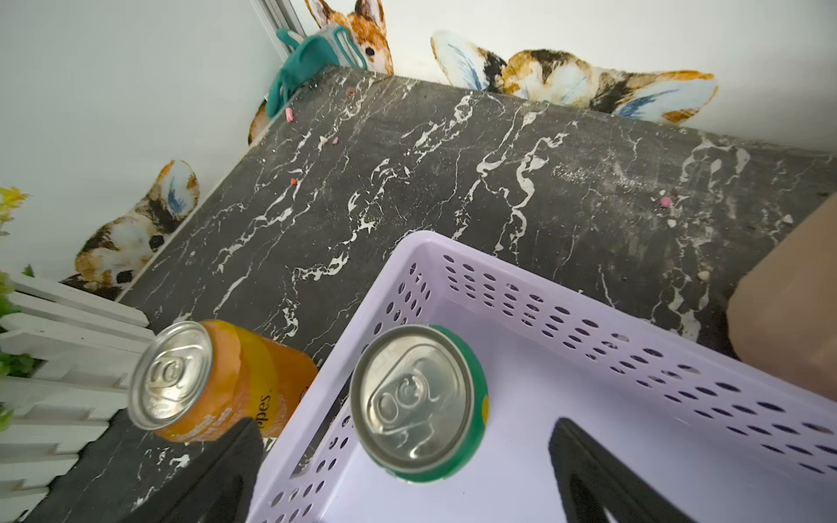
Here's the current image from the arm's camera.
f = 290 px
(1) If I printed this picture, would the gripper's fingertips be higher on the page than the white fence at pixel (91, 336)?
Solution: No.
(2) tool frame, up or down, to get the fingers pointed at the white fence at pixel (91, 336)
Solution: Down.
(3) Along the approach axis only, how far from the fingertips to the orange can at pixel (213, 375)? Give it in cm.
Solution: 5.2cm.
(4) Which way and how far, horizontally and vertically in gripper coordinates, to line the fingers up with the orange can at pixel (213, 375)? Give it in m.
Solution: Left: 0.104m / down: 0.031m.
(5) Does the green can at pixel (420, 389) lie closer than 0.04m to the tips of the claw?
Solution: Yes.
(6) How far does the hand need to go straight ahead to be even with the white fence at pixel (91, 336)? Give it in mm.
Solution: 140mm.
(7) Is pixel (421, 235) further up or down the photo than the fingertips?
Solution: Up.
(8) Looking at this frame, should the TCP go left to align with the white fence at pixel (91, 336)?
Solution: Yes.
